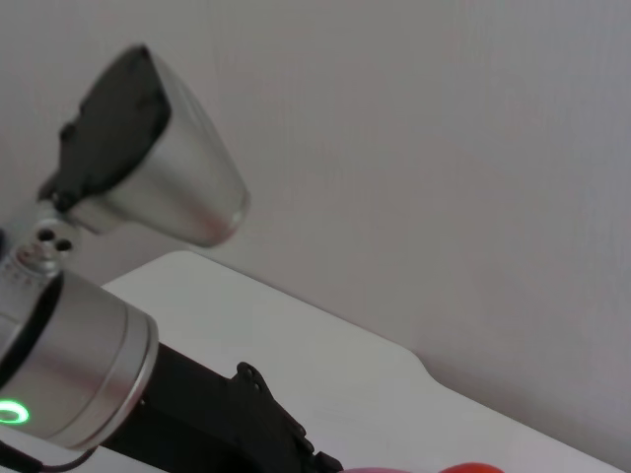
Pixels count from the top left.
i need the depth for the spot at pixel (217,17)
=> 57.7 cm
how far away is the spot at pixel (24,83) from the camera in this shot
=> 83.7 cm
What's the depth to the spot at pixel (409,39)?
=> 45.8 cm
